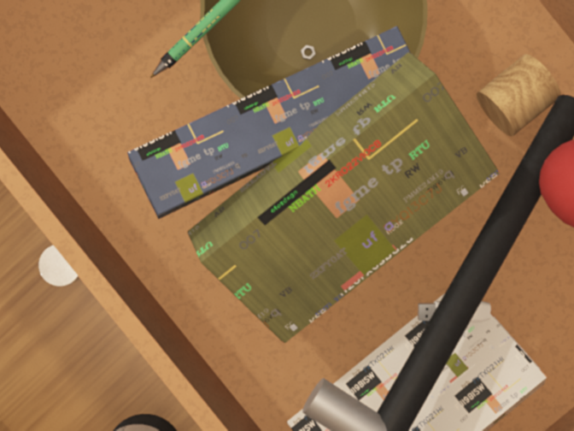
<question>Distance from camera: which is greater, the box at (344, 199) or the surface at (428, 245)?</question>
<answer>The surface at (428, 245) is further.</answer>
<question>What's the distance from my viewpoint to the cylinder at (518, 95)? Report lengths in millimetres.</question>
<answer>Estimated at 686 mm.</answer>
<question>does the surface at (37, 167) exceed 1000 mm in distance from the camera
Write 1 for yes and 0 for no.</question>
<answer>0</answer>
